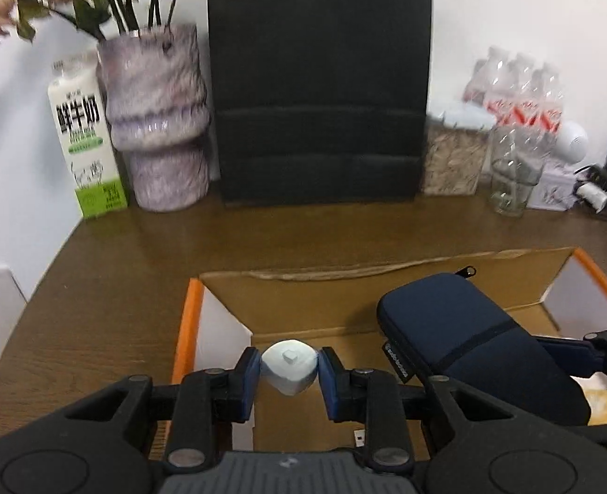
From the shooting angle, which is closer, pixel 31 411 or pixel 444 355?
pixel 444 355

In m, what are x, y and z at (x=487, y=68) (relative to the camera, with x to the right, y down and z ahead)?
(0.284, -0.279, 0.435)

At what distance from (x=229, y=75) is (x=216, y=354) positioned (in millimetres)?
304

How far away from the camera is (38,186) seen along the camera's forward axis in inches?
19.85

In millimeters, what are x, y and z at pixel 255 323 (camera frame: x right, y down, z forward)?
(-36, 58, 260)

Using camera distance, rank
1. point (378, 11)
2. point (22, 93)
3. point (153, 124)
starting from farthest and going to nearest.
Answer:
point (22, 93), point (153, 124), point (378, 11)

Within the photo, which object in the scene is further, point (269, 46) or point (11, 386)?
point (269, 46)

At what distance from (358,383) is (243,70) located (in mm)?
360

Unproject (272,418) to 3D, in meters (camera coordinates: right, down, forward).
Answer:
(-0.020, 0.115, 0.213)

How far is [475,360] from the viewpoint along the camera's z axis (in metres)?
0.141

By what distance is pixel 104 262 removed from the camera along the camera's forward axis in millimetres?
358

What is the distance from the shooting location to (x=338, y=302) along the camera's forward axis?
0.841ft

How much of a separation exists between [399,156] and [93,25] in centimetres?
40.9

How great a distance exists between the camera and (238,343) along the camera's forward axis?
0.789 ft

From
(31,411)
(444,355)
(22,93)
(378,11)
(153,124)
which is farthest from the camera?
(22,93)

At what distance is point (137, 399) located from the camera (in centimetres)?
7.6

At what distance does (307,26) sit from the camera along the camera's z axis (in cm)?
33.2

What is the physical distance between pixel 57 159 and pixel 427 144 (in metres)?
0.590

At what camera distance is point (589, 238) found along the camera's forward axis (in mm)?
396

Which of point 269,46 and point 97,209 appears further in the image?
point 97,209

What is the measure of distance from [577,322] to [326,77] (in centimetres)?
36.4

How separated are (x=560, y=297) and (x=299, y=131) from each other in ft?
1.109

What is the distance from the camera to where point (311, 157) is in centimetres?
41.8
